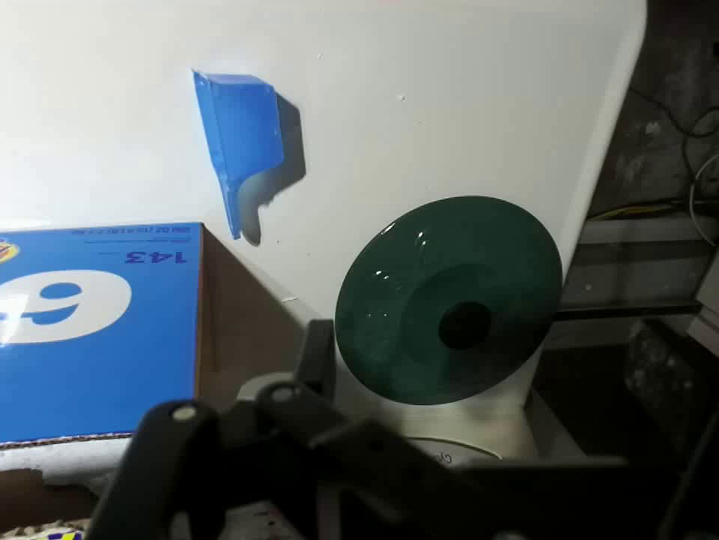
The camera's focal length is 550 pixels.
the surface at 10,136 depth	15.4 inches
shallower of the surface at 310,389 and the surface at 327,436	the surface at 327,436
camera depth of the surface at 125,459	3.8 inches
